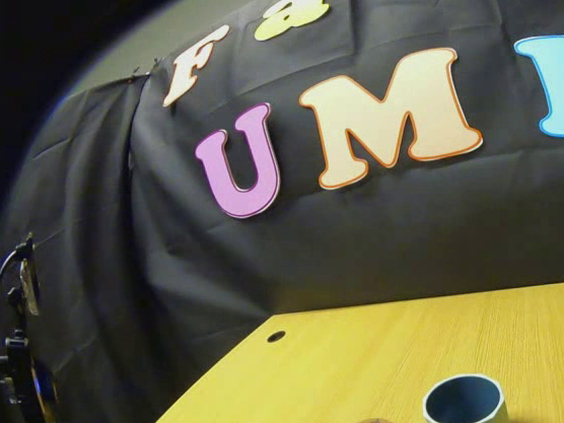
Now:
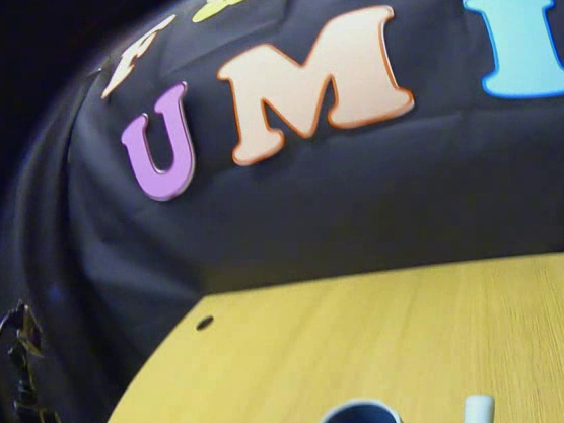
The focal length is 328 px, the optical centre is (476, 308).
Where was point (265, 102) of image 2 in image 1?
[349, 132]
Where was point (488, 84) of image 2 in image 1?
[544, 125]
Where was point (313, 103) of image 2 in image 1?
[395, 137]
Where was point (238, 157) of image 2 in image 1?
[325, 182]
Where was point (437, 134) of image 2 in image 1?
[503, 170]
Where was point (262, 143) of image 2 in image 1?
[348, 170]
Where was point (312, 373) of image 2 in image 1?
[394, 375]
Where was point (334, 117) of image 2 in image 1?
[414, 151]
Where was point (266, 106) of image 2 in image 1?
[350, 135]
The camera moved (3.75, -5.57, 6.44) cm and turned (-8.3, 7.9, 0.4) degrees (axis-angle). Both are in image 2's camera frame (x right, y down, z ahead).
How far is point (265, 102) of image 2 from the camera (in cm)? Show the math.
Same point in image 1: (349, 132)
Lens distortion: too large to triangulate
Depth ≈ 37.8 cm
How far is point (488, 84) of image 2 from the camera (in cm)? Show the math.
Same point in image 1: (544, 125)
Lens distortion: too large to triangulate
Depth ≈ 41.1 cm
